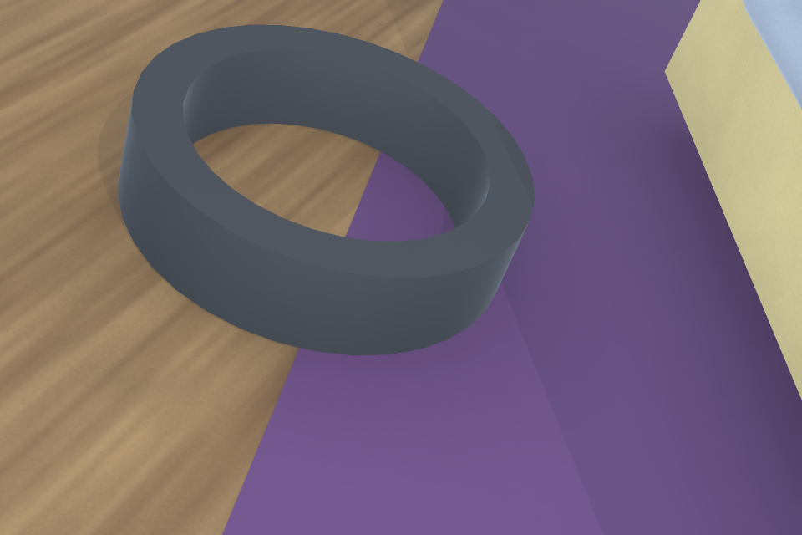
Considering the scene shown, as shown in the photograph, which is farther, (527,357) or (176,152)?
(527,357)

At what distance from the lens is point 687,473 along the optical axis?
0.26 m

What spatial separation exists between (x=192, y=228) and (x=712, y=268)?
15.6 centimetres

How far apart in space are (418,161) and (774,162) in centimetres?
9.3

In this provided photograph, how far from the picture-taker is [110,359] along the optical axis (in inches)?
9.25

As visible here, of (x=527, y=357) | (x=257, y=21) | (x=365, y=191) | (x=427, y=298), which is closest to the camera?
(x=427, y=298)

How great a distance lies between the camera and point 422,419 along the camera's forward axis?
0.25 metres

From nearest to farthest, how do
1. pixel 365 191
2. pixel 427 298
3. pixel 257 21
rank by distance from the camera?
pixel 427 298 → pixel 365 191 → pixel 257 21

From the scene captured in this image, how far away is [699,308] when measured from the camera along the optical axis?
0.31 metres

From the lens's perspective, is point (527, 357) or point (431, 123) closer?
point (527, 357)

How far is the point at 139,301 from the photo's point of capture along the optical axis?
0.25 metres

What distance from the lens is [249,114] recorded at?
0.31 m

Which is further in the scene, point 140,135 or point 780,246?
point 780,246

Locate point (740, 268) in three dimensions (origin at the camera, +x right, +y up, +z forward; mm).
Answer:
(98, 0, 328)

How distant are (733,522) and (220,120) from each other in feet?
0.53

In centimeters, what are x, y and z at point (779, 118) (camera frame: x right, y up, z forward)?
(9.8, 3.9, 29.6)

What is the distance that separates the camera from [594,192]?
1.103 feet

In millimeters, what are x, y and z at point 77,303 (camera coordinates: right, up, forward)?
(-69, -8, 244)

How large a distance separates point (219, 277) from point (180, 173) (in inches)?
0.95

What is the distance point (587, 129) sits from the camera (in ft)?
1.19

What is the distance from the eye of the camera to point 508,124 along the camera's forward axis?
351mm

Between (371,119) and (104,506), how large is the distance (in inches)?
5.66

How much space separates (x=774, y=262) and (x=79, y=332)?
168 mm
